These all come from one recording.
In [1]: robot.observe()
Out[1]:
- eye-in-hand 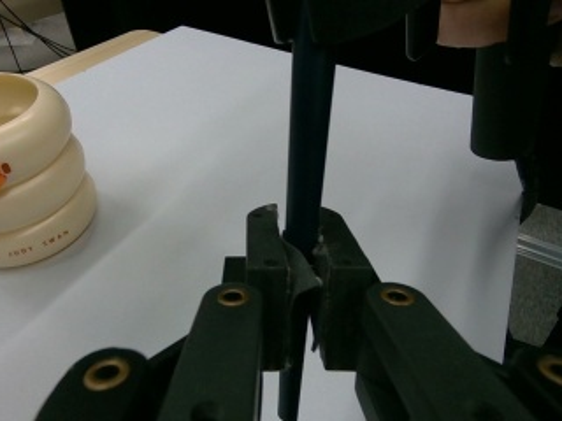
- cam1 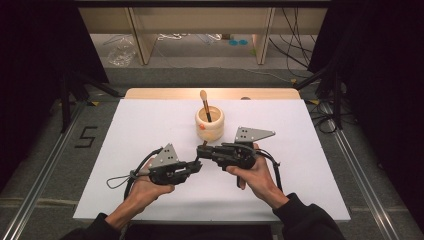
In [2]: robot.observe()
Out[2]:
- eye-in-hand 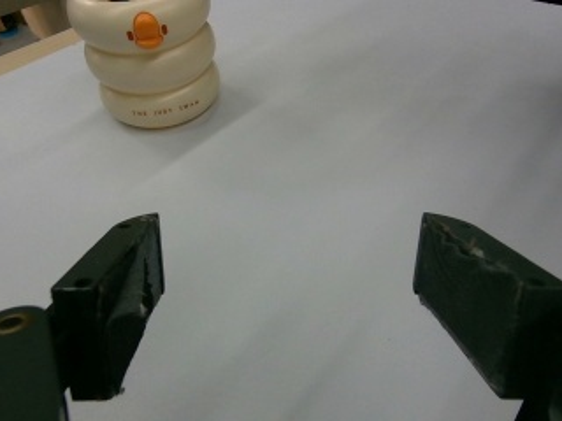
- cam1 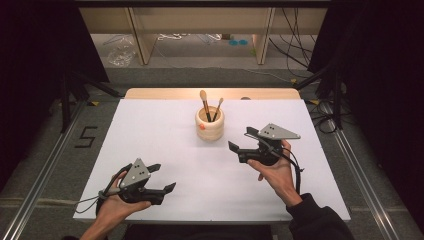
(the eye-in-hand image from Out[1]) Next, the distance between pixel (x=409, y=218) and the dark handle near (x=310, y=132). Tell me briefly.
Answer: The actual distance between pixel (x=409, y=218) and the dark handle near (x=310, y=132) is close to 26 centimetres.
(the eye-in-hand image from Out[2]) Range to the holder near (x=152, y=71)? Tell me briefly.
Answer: Relative to the camera, the holder near (x=152, y=71) sits at a depth of 27 centimetres.
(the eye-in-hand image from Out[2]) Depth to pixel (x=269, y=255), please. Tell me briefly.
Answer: Measured from the camera, pixel (x=269, y=255) is 23 centimetres away.
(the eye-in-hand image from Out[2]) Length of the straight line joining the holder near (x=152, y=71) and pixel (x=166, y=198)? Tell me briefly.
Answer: The actual distance between the holder near (x=152, y=71) and pixel (x=166, y=198) is close to 9 centimetres.
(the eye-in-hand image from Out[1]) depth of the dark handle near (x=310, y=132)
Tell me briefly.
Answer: The dark handle near (x=310, y=132) appears at a camera distance of 8 centimetres.
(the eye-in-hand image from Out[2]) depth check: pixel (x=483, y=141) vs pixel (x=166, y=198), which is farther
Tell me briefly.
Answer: As for pixel (x=483, y=141) and pixel (x=166, y=198), the farther away is pixel (x=483, y=141).
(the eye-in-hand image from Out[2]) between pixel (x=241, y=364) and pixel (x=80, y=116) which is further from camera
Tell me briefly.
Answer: Of the two, pixel (x=241, y=364) and pixel (x=80, y=116), the farther is pixel (x=80, y=116).
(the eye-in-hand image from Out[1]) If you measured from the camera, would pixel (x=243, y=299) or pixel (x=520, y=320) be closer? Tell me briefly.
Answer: Looking at pixel (x=243, y=299) and pixel (x=520, y=320), what sits nearer the lens is pixel (x=243, y=299).
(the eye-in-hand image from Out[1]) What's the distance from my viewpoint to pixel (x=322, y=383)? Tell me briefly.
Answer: From where the picture was taken, pixel (x=322, y=383) is about 21 centimetres away.
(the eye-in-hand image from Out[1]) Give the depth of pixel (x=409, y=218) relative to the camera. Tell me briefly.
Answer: Pixel (x=409, y=218) appears at a camera distance of 32 centimetres.
